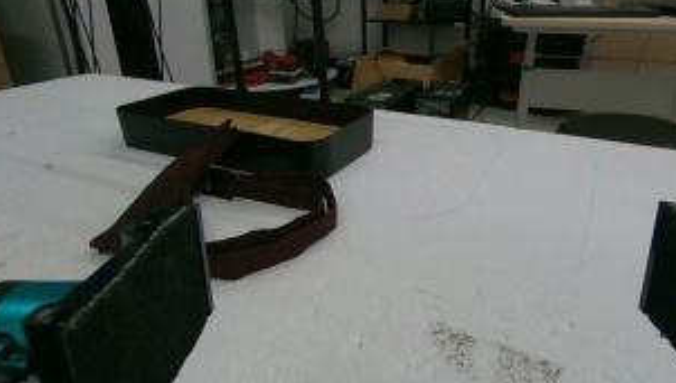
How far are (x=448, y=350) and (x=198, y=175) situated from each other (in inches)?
7.57

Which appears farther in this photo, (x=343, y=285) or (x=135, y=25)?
(x=135, y=25)

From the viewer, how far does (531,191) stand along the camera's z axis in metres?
0.307

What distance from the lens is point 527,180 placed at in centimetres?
32.5

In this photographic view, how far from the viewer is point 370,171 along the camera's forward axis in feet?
1.144

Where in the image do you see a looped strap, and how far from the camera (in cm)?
[222, 207], 30.4 cm

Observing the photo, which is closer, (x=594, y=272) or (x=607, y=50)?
(x=594, y=272)

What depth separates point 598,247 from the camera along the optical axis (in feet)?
0.796

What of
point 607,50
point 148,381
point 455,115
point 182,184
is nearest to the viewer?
point 148,381

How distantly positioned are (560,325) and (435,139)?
24.0 cm

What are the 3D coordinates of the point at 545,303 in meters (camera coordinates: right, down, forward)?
(0.091, 0.049, 0.205)

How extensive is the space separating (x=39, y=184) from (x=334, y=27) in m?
3.286

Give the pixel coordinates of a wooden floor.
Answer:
(265, 126)

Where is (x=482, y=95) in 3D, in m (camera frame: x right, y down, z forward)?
(0.842, -0.560, 2.792)

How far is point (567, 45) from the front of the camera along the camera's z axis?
2210 mm

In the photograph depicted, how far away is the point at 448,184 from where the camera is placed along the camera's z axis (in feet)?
1.057

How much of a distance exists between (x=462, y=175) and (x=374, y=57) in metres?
2.475

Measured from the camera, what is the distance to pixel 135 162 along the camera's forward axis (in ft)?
1.253

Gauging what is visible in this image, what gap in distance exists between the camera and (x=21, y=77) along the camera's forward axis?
2.160 metres
